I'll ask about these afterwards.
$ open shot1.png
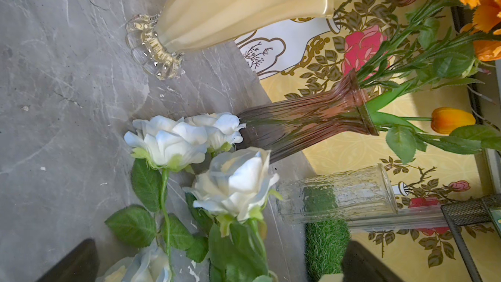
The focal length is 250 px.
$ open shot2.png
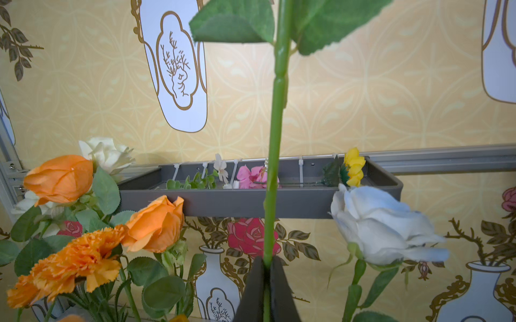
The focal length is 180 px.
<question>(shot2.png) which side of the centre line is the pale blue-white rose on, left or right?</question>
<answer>right</answer>
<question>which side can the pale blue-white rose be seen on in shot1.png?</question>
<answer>left</answer>
